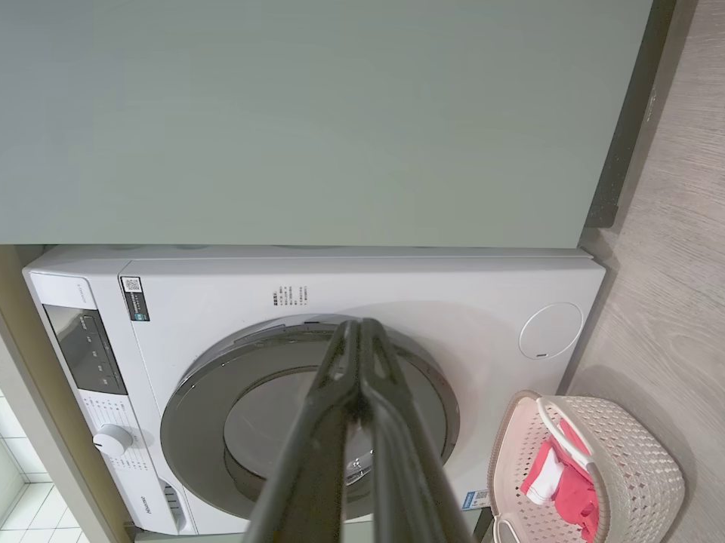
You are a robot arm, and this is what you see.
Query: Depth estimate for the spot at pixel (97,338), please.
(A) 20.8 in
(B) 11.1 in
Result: (A)
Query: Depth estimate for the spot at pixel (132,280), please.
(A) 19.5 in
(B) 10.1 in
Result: (A)
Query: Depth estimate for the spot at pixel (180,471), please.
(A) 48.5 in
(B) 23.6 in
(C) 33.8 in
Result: (B)
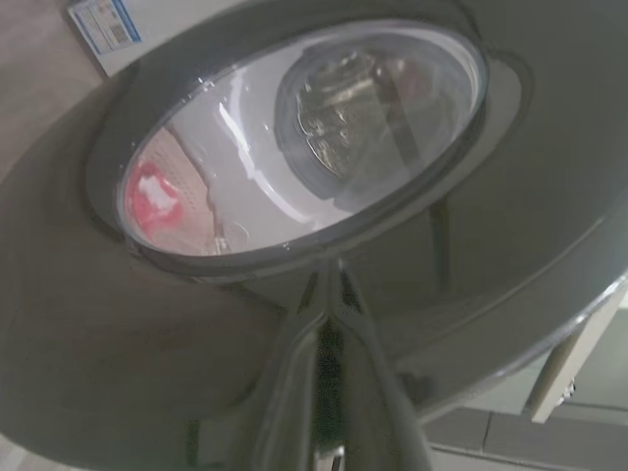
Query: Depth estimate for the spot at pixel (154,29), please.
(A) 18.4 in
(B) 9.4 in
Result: (A)
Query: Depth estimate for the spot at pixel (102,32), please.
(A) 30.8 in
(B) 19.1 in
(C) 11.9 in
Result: (B)
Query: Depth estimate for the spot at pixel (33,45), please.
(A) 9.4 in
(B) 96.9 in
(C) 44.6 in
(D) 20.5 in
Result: (D)
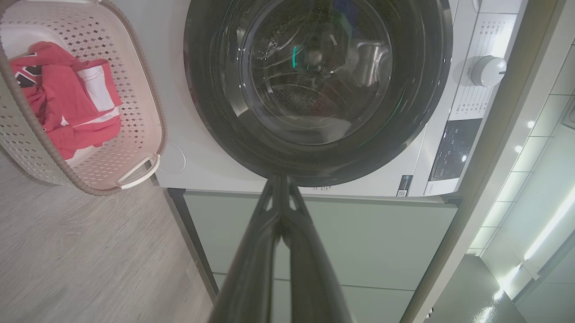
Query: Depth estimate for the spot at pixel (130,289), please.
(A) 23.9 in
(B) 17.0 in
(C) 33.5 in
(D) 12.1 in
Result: (A)
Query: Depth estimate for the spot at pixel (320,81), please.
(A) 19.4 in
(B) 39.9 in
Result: (A)
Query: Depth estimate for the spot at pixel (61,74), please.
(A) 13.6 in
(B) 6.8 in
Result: (A)
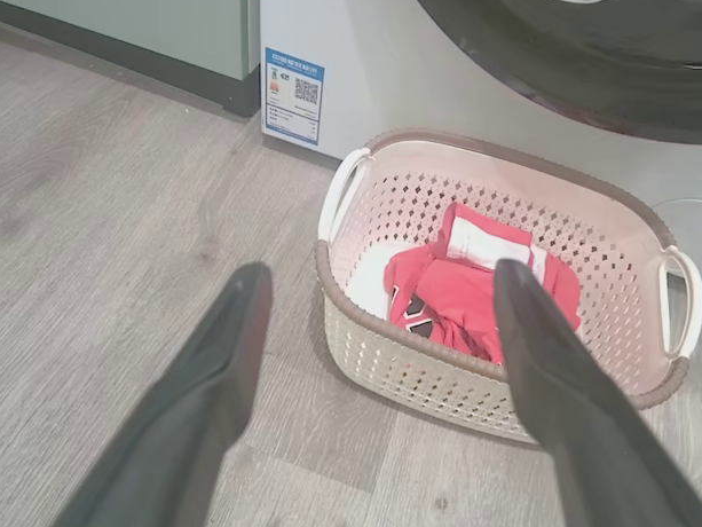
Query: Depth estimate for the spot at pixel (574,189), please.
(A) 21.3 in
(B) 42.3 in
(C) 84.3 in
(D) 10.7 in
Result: (A)
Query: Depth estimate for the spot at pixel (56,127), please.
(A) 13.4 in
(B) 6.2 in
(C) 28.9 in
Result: (C)
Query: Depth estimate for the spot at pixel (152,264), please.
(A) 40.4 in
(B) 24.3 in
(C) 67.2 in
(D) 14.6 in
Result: (B)
